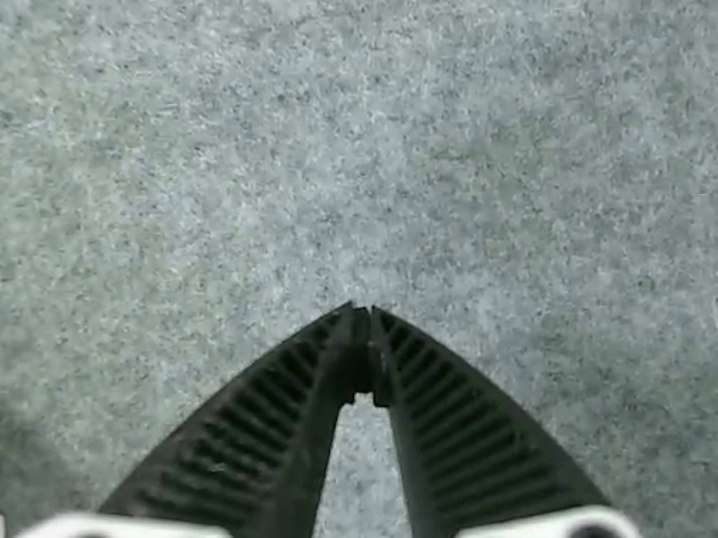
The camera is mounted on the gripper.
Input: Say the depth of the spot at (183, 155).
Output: ~17.1 centimetres.
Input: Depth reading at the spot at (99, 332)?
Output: ~17.1 centimetres.
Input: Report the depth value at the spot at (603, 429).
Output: ~15.8 centimetres.
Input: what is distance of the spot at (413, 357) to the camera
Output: ~11.9 centimetres.
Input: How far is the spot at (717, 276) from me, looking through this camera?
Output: ~15.5 centimetres.
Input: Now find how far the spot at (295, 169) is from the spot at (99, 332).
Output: ~6.7 centimetres.
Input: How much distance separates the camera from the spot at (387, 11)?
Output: ~16.6 centimetres.
